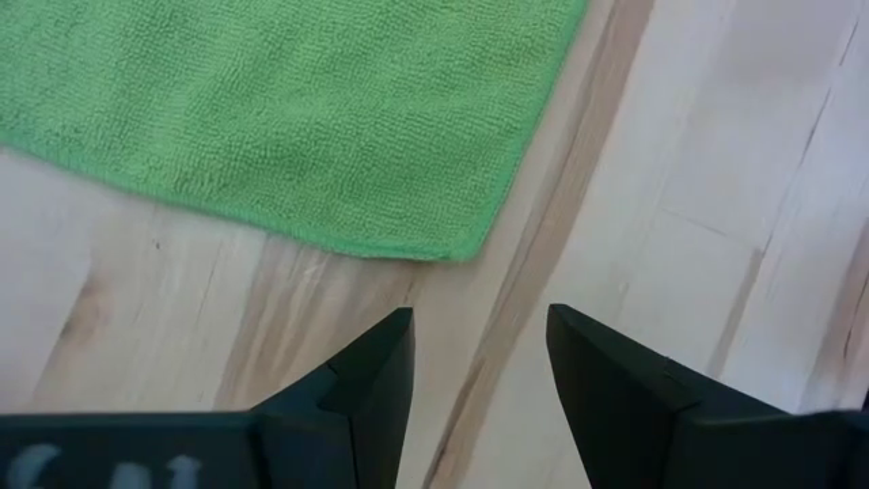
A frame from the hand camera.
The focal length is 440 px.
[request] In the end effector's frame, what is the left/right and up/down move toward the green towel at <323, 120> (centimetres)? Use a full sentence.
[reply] The move is 5.1 cm to the left and 4.5 cm up.
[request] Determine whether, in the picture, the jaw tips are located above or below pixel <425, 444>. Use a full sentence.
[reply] The jaw tips appear above pixel <425, 444> in the picture.
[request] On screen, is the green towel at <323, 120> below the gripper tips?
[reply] No.
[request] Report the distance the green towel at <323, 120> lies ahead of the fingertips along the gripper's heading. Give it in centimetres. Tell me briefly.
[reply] It's 6.5 cm.
